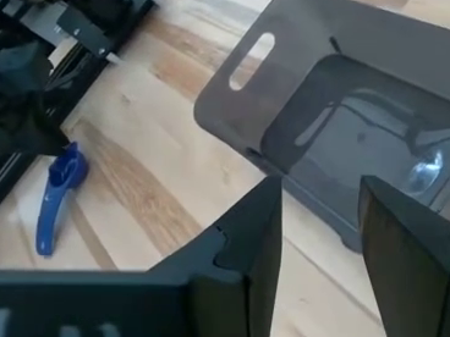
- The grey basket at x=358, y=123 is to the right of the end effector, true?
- yes
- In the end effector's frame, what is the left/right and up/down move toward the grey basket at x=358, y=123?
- 5.2 cm to the right, then 6.0 cm down
